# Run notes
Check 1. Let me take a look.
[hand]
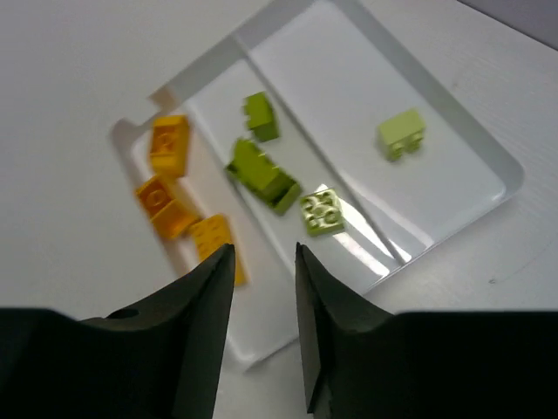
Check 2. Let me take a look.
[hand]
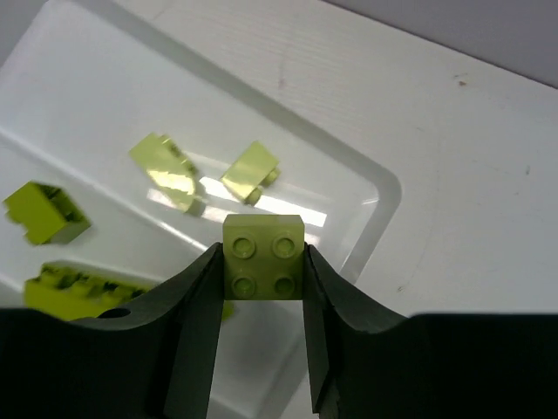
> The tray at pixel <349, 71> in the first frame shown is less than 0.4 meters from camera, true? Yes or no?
yes
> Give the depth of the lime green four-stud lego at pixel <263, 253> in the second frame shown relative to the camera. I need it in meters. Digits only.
0.133
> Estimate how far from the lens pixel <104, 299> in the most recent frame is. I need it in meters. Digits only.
0.172
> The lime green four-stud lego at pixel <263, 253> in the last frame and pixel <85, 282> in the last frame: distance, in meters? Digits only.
0.109
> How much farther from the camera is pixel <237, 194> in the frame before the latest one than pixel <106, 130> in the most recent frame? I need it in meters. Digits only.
0.101
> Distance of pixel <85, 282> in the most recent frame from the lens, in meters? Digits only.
0.180
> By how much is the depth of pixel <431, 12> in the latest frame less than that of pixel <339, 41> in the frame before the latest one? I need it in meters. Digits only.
0.093
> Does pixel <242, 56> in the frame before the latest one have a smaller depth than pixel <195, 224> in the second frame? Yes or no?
no
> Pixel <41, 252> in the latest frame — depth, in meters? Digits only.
0.215
